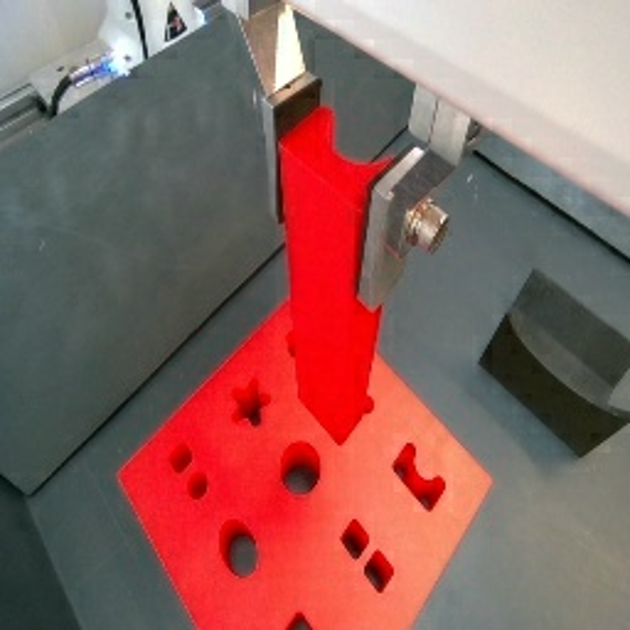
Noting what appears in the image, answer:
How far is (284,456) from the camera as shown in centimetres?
33.7

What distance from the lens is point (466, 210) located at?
0.523 meters

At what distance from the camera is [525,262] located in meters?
0.487

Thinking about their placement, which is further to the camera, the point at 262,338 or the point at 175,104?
the point at 175,104

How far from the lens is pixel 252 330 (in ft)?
1.452

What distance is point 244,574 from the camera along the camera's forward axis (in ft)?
1.096

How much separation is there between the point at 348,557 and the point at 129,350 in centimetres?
26.4

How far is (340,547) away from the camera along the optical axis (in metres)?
0.301

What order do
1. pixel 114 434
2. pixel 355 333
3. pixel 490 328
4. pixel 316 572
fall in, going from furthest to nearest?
pixel 490 328
pixel 114 434
pixel 316 572
pixel 355 333

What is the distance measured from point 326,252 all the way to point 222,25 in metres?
0.377

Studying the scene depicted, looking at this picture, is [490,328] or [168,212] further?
[490,328]

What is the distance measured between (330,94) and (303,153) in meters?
0.405

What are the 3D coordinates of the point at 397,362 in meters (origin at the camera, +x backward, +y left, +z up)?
(-0.425, -0.099, -0.037)

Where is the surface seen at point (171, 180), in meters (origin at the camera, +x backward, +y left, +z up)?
(-0.409, 0.146, 0.110)

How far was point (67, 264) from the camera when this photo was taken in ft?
1.182

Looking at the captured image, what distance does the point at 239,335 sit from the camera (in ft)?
1.444

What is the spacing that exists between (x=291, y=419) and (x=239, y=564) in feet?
0.346

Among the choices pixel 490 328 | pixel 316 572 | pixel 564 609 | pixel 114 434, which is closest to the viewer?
pixel 316 572

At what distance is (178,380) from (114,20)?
1.679ft

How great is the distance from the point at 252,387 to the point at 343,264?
0.249m

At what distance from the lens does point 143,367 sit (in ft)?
1.338

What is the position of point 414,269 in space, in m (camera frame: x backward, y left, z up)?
(-0.481, -0.133, 0.045)

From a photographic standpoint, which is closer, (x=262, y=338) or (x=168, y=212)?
(x=262, y=338)
